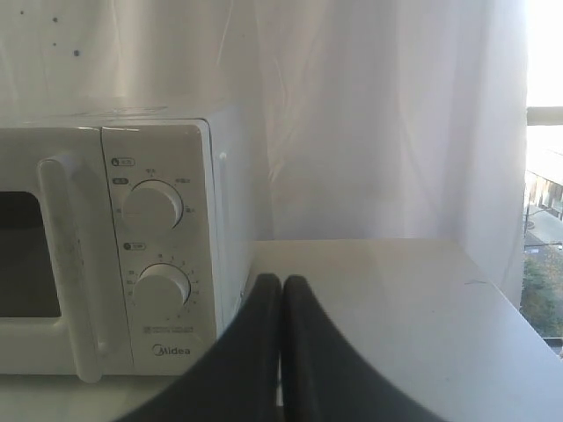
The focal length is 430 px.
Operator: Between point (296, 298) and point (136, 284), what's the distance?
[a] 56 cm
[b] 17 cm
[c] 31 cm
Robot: [c] 31 cm
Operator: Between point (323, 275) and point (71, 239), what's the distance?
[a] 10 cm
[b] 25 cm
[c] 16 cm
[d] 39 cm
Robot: [d] 39 cm
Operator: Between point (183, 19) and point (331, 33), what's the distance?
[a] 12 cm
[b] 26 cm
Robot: [b] 26 cm
